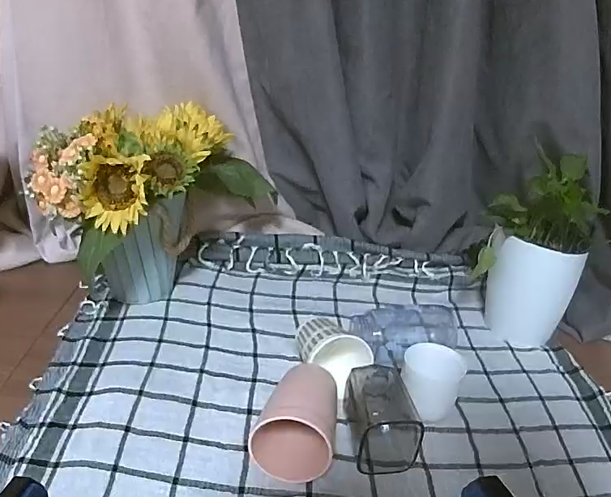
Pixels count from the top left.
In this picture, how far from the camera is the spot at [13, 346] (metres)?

Around 0.549 metres

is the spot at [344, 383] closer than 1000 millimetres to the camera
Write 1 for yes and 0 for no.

1

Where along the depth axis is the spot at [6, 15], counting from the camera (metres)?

Around 0.597 metres

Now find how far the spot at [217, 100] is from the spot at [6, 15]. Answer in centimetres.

Around 36.2 centimetres

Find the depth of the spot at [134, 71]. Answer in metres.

Around 0.679 metres

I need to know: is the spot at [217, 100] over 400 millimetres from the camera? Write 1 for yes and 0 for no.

1

